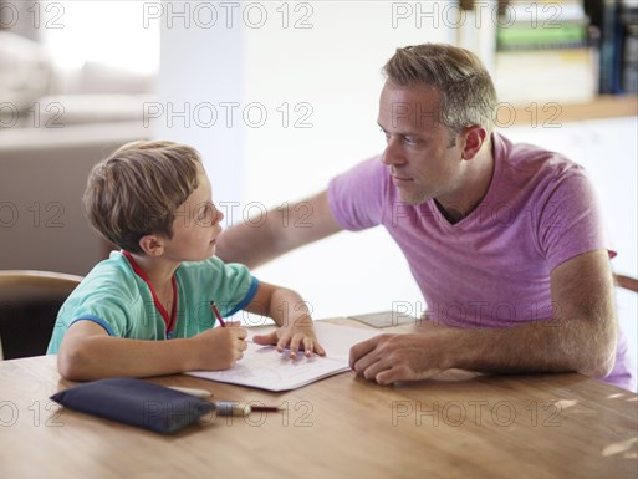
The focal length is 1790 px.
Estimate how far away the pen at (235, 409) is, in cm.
243.3
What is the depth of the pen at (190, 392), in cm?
246.1
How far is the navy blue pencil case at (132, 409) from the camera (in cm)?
240.0
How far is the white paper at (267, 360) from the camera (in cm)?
262.6
